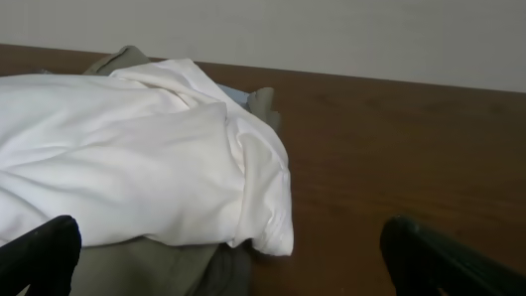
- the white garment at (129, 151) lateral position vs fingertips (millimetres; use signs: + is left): +68
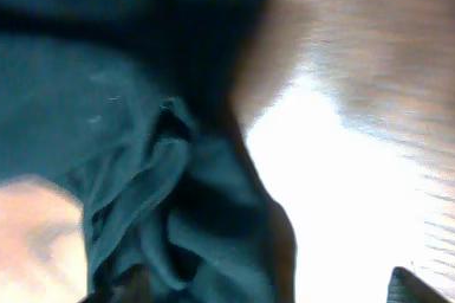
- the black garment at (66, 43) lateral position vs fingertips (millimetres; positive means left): +88
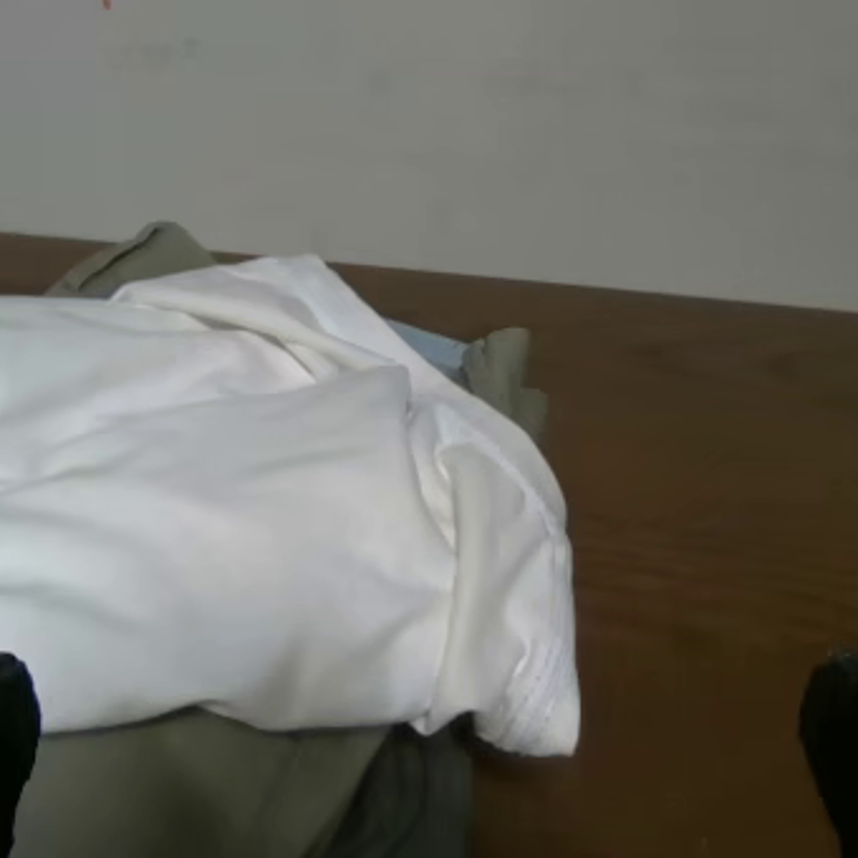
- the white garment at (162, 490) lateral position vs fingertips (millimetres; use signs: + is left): +68
